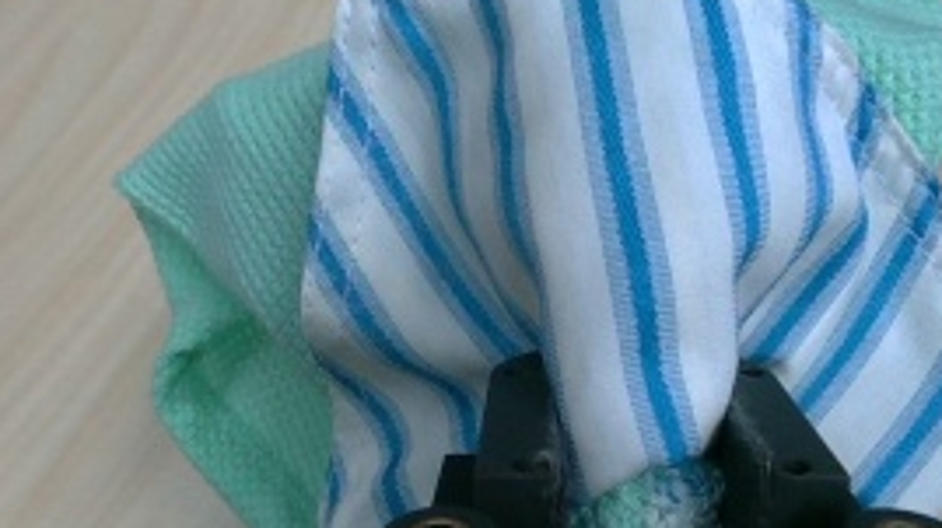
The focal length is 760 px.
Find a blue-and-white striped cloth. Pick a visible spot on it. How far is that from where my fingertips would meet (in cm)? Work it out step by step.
Where the fingertips would meet: pixel (625, 417), depth ≈ 11.4 cm
Blue-and-white striped cloth: pixel (628, 194), depth ≈ 8.7 cm
Ahead = object depth − fingertip depth = 8.7 − 11.4 = -2.7 cm
Right of the fingertips ≈ -0.2 cm
Down from the fingertips ≈ -2.7 cm
Total distance = √(ahead² + right² + down²) = √((-2.7)² + (-0.2)² + (-2.7)²) = 3.8 cm
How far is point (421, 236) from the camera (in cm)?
10.4
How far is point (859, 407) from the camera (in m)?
0.107
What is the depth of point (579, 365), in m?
0.089
